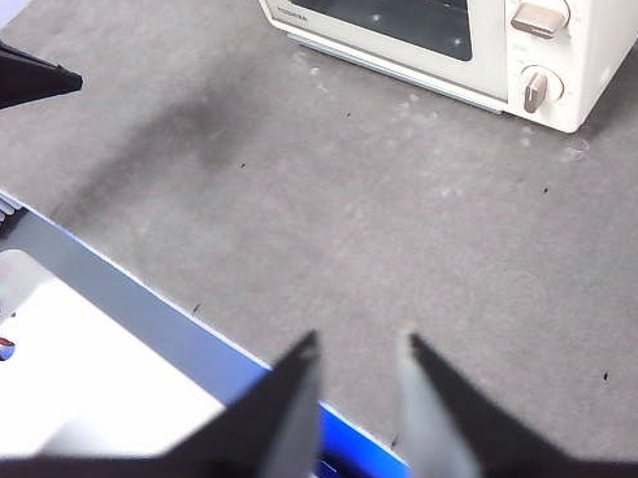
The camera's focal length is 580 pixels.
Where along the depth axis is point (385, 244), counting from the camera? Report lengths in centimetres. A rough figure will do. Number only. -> 52
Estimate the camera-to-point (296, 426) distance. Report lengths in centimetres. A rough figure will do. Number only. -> 10
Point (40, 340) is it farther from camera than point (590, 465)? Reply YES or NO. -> YES
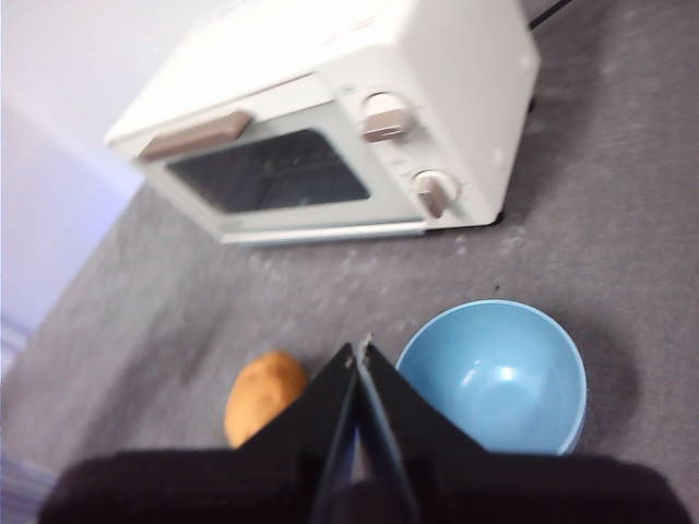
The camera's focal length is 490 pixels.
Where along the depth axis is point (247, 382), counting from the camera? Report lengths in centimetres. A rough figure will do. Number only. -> 40
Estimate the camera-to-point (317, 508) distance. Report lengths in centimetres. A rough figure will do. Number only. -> 7
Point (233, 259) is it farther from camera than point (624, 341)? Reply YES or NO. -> YES
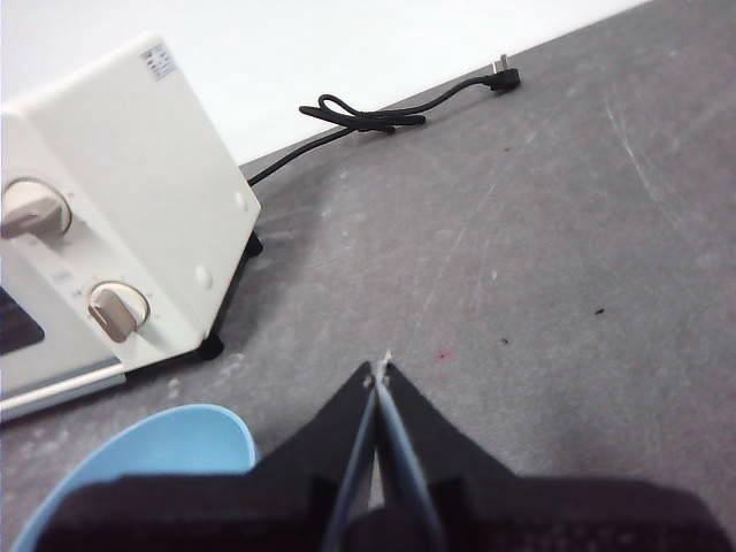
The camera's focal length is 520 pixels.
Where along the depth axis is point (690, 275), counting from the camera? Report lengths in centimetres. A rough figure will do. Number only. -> 28
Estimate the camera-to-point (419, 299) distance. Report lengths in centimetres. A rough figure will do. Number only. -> 35
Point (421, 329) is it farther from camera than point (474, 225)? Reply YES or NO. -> NO
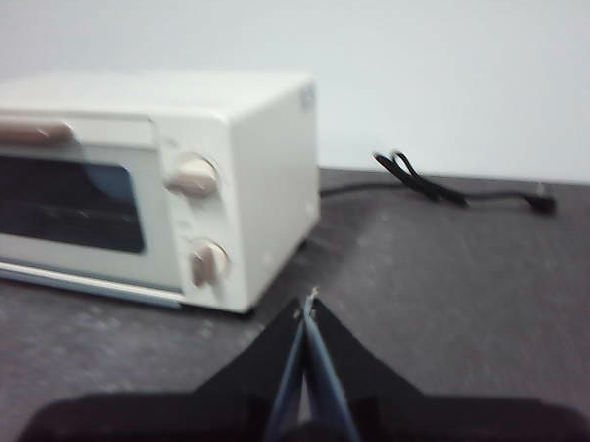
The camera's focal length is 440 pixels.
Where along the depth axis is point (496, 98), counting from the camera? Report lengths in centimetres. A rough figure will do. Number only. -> 69
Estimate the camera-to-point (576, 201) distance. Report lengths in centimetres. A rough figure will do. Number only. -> 63
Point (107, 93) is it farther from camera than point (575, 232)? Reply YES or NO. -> NO
